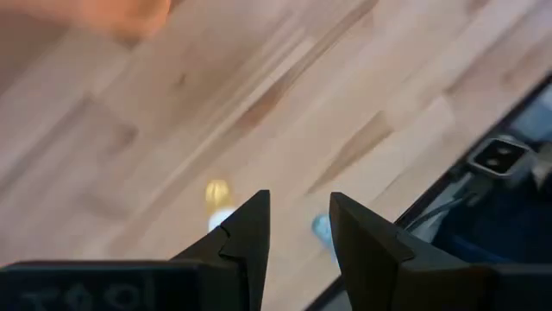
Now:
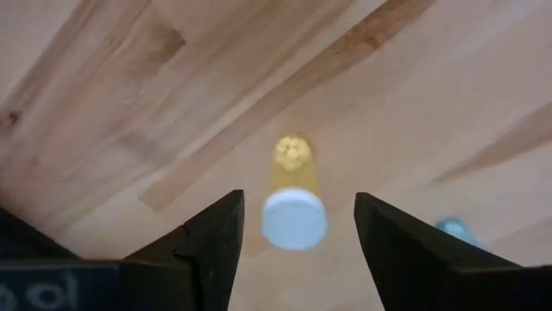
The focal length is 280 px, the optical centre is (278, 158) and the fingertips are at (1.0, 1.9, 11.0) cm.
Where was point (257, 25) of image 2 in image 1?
[186, 119]
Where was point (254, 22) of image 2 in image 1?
[184, 118]
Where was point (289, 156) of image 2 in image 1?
[215, 193]
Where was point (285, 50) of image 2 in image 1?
[205, 131]
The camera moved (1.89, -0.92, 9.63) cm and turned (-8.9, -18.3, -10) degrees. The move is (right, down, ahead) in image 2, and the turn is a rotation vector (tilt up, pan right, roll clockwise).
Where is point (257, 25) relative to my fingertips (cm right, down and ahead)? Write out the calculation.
Same point in image 1: (186, 119)
Lens distortion: small
Corrected for the turn = (186, 119) rotated by (8.9, 18.3, 10) degrees = (288, 68)
Shift in y = 68 - 25 = 43 px
Pixels from centre = 68 - 158 = -90 px
Depth = (focal length * move down - pixels from centre * move ahead) / shift = (280 * (-0.92) - (-90) * 9.63) / 43 = (-257.6 - (-866.7)) / 43 = 609.1 / 43 = 14.2 cm
Right of the camera = (x - centre x) * depth / focal length = (257 - 278) * 14.2 / 280 = -1.1 cm
Down from the camera = (y - centre y) * depth / focal length = (25 - 158) * 14.2 / 280 = -6.7 cm
Offset = (right, down, depth) - fingertips = (-1.1, -6.7, 14.2) - (1.0, 1.9, 11.0) = (-2.1, -8.6, 3.2) cm
Is that point where the fingertips would close? no
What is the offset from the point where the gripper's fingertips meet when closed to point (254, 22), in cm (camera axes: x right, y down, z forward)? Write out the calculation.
Same point in image 1: (184, 118)
Lens distortion: small
Corrected for the turn = (184, 118) rotated by (8.9, 18.3, 10) degrees = (287, 67)
Shift in y = 67 - 22 = 45 px
Pixels from centre = 67 - 158 = -91 px
Depth = (focal length * move down - pixels from centre * move ahead) / shift = (280 * (-0.92) - (-91) * 9.63) / 45 = (-257.6 - (-876.33)) / 45 = 618.73 / 45 = 13.7 cm
Right of the camera = (x - centre x) * depth / focal length = (254 - 278) * 13.7 / 280 = -1.2 cm
Down from the camera = (y - centre y) * depth / focal length = (22 - 158) * 13.7 / 280 = -6.7 cm
Offset = (right, down, depth) - fingertips = (-1.2, -6.7, 13.7) - (1.0, 1.9, 11.0) = (-2.2, -8.6, 2.7) cm
Is that point where the fingertips would close? no
